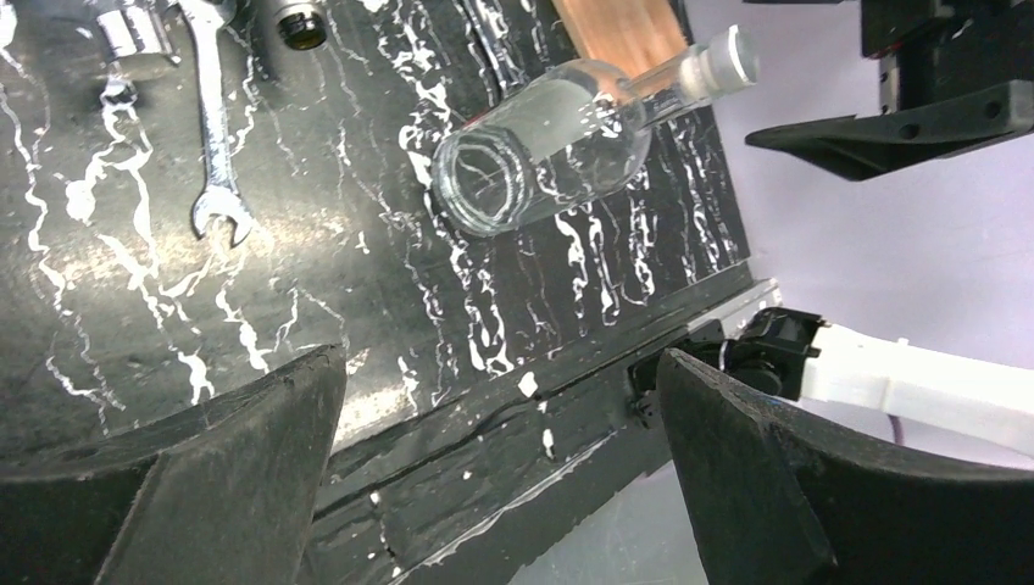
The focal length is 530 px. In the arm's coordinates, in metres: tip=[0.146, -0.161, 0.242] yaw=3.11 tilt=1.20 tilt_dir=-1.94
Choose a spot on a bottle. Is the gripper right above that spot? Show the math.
Bottle: at (554, 149)
Where the gripper would land: (257, 382)
Error right in the picture ≈ 0.131 m
Error up in the picture ≈ 0.149 m
Picture right, in the arm's axes = (cos(yaw), sin(yaw)) = (cos(3.11), sin(3.11)) = (-1.000, 0.032)
Picture up, in the arm's axes = (-sin(yaw), cos(yaw)) = (-0.032, -1.000)
Move = error right * picture right + error up * picture up = 0.131 * (-1.000, 0.032) + 0.149 * (-0.032, -1.000) = (-0.136, -0.145) m
Goal = tip + move = (0.146, -0.161) + (-0.136, -0.145) = (0.010, -0.306) m
Distance to move = sqrt((-0.136)^2 + (-0.145)^2) = 0.199 m
Lined up (within 0.02 m)? 0.199 >= 0.02, so no
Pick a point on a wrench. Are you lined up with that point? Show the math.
Wrench: at (210, 207)
Where the gripper would land: (257, 382)
Error right in the picture ≈ -0.037 m
Error up in the picture ≈ 0.103 m
Picture right, in the arm's axes = (cos(yaw), sin(yaw)) = (cos(3.11), sin(3.11)) = (-1.000, 0.032)
Picture up, in the arm's axes = (-sin(yaw), cos(yaw)) = (-0.032, -1.000)
Move = error right * picture right + error up * picture up = -0.037 * (-1.000, 0.032) + 0.103 * (-0.032, -1.000) = (0.034, -0.104) m
Goal = tip + move = (0.146, -0.161) + (0.034, -0.104) = (0.180, -0.265) m
Distance to move = sqrt(0.034^2 + (-0.104)^2) = 0.109 m
Lined up (within 0.02 m)? 0.109 >= 0.02, so no
